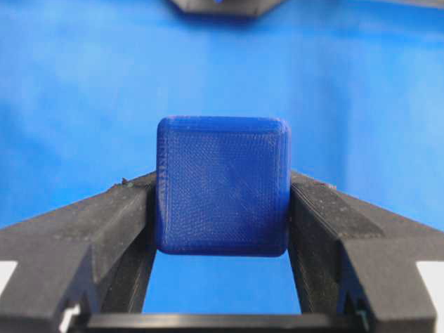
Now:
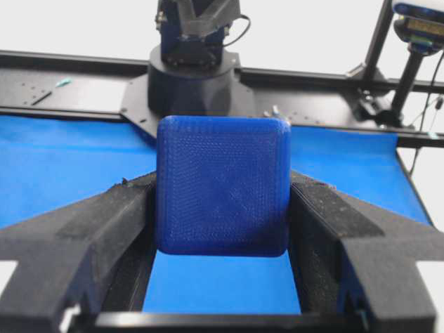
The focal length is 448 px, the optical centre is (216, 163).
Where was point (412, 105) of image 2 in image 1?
out of view
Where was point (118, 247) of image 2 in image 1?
on the gripper
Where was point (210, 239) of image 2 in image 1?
moved
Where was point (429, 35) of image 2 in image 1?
out of view
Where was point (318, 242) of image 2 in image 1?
on the gripper
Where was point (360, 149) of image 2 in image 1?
[433, 28]
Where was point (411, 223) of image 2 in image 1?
on the gripper
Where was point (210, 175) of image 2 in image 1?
moved
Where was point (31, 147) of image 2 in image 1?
[40, 15]
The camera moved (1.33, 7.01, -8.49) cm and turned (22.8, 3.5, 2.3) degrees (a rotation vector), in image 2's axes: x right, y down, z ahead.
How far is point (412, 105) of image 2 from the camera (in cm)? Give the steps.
Match in image 1: out of view, so can't triangulate
Estimated depth ≈ 78.2 cm
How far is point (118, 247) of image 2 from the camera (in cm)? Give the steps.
Match in image 1: it moves with the camera, so can't triangulate
Estimated depth ≈ 10.5 cm
